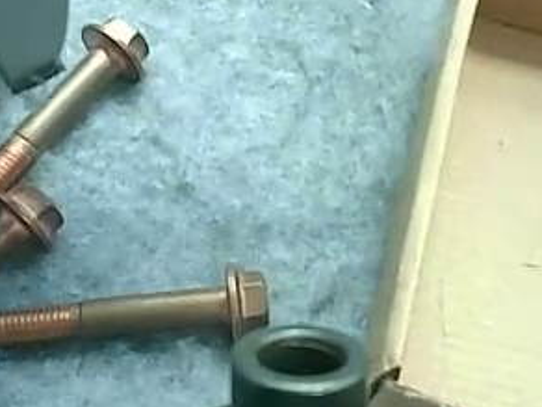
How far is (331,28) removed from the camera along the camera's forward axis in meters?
0.272

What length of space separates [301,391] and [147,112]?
6.23 inches

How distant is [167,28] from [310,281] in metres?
0.095

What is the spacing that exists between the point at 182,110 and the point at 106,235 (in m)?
0.046

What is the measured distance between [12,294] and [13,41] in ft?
0.241

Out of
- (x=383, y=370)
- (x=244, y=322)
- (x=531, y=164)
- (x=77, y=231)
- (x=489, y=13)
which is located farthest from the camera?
(x=489, y=13)

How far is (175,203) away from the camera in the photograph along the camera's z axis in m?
0.233

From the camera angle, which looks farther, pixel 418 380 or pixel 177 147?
pixel 177 147

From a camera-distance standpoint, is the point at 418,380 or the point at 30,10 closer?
the point at 30,10

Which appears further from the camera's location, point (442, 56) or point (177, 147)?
point (177, 147)

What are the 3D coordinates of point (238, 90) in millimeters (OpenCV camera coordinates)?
(-9, -34, 255)

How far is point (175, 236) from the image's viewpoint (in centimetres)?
22.8

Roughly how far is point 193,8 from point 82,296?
103 millimetres

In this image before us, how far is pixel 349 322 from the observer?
8.56 inches

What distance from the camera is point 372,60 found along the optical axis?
0.873ft

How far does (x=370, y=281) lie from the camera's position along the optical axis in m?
0.225

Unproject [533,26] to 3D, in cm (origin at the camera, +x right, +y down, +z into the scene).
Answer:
(8.5, -5.7, 27.1)

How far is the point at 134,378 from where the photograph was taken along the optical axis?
0.206 metres

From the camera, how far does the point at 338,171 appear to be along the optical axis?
0.795ft

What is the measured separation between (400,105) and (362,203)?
1.52 inches

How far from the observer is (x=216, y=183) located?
23.8 centimetres

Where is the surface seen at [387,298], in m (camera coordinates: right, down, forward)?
(0.025, 0.020, 0.178)

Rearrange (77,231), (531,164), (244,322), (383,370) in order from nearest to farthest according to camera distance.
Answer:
1. (383,370)
2. (244,322)
3. (77,231)
4. (531,164)
